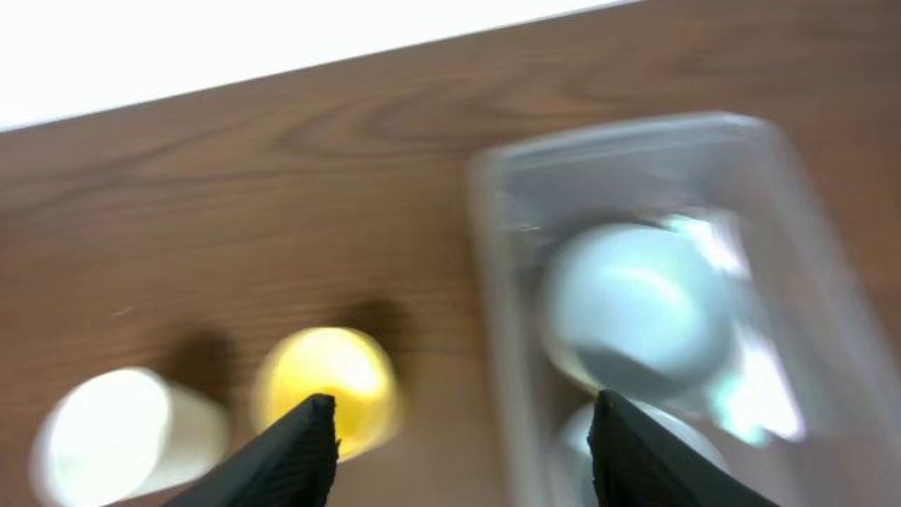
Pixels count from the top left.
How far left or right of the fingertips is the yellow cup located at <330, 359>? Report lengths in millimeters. 80 mm to the left
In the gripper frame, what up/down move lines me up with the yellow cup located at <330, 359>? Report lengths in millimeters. 119 mm down
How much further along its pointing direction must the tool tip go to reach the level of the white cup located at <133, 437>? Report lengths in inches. 5.0 in
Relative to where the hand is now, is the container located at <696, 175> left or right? Right
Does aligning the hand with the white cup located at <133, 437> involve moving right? No
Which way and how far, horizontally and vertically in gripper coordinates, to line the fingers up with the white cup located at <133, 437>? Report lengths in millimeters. 196 mm to the left, then 150 mm down
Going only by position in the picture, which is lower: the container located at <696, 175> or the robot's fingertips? The robot's fingertips
